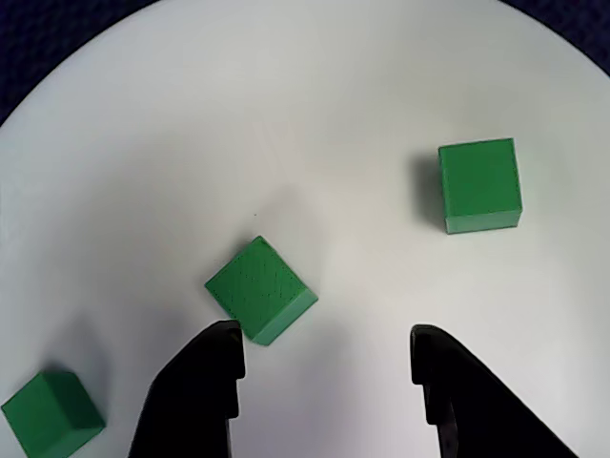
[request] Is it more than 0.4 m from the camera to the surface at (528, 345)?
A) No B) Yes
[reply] A
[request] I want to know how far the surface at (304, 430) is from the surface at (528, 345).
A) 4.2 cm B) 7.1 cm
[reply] B
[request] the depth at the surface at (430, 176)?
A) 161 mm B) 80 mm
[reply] A
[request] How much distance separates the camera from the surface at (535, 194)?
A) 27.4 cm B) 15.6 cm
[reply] B
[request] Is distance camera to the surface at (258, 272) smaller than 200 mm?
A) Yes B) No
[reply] A
